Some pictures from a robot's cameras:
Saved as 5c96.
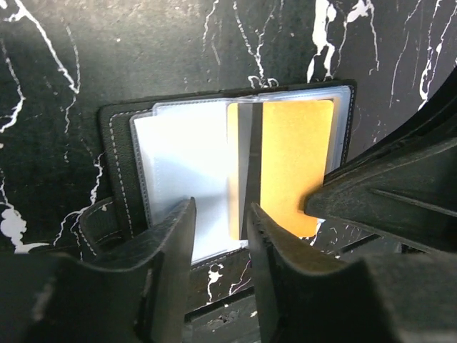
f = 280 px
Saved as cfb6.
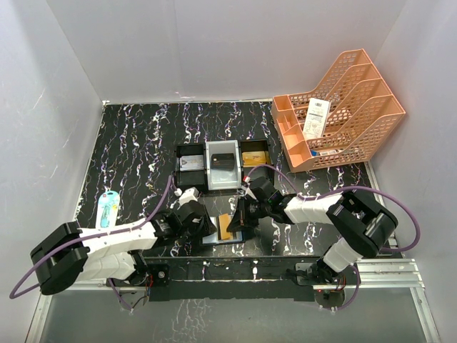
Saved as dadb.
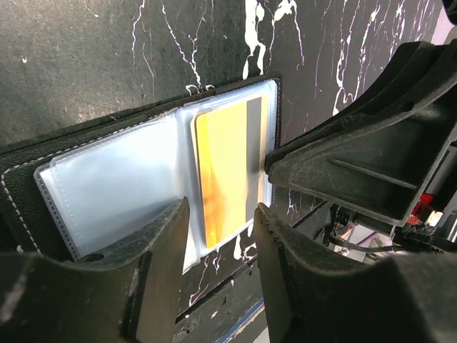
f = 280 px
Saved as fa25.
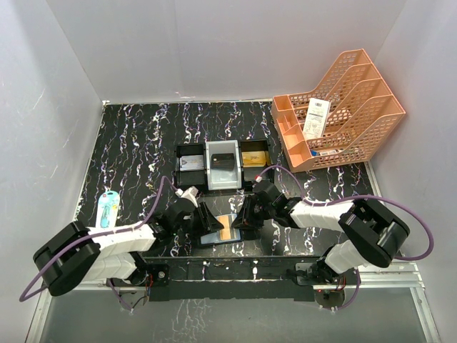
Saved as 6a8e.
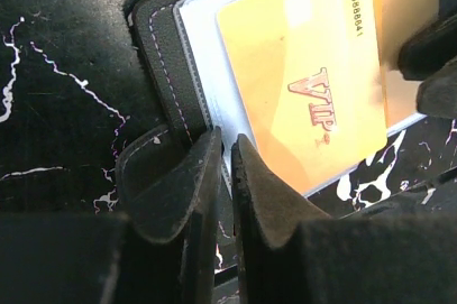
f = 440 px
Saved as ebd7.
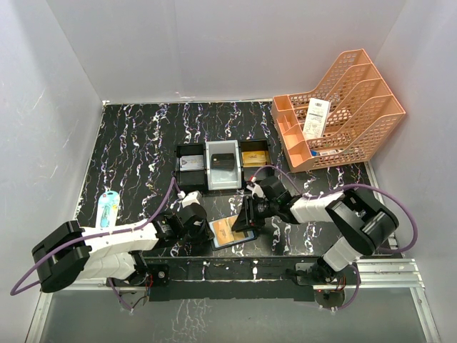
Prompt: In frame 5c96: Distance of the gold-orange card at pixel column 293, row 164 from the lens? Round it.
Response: 16 cm

